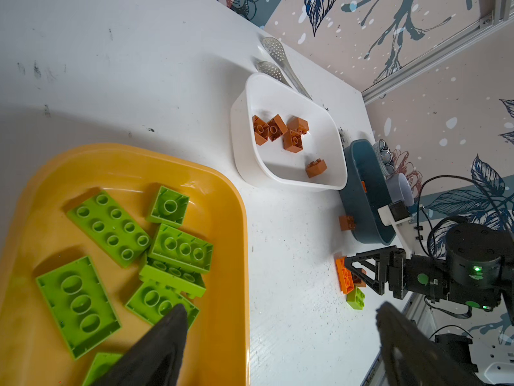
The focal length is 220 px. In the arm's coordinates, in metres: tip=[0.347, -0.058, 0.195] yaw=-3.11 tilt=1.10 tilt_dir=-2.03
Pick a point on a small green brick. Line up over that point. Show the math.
Small green brick: at (100, 216)
Where the gripper would land: (156, 306)
Gap right in the image ≈ -0.062 m
Gap up in the image ≈ 0.068 m
Image right, in the arm's axes = (cos(yaw), sin(yaw)) = (cos(-3.11), sin(-3.11)) = (-1.000, -0.032)
Image up, in the arm's axes = (-sin(yaw), cos(yaw)) = (0.032, -1.000)
Move = gap right · image right + gap up · image up = -0.062 · (-1.000, -0.032) + 0.068 · (0.032, -1.000) = (0.064, -0.066) m
Target = tip + move = (0.347, -0.058) + (0.064, -0.066) = (0.411, -0.124) m
Distance to move = √(0.064² + (-0.066)²) = 0.092 m
Lined up before moving (within 0.02 m)? 0.092 ≥ 0.02, so no
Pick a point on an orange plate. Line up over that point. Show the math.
Orange plate: at (27, 349)
Where the gripper would land: (156, 306)
Gap right in the image ≈ -0.076 m
Gap up in the image ≈ -0.024 m
Image right, in the arm's axes = (cos(yaw), sin(yaw)) = (cos(-3.11), sin(-3.11)) = (-1.000, -0.032)
Image up, in the arm's axes = (-sin(yaw), cos(yaw)) = (0.032, -1.000)
Move = gap right · image right + gap up · image up = -0.076 · (-1.000, -0.032) + (-0.024) · (0.032, -1.000) = (0.075, 0.026) m
Target = tip + move = (0.347, -0.058) + (0.075, 0.026) = (0.422, -0.032) m
Distance to move = √(0.075² + 0.026²) = 0.079 m
Lined up before moving (within 0.02 m)? 0.079 ≥ 0.02, so no
